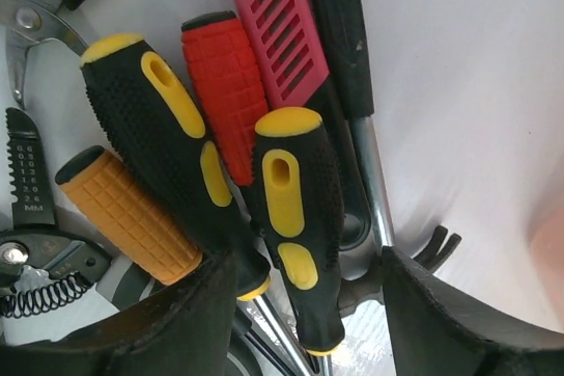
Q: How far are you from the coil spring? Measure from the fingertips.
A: 10.3 centimetres.
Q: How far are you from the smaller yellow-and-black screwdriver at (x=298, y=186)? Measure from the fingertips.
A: 3.5 centimetres.
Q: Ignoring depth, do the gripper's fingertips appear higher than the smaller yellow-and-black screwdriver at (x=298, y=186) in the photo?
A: No.
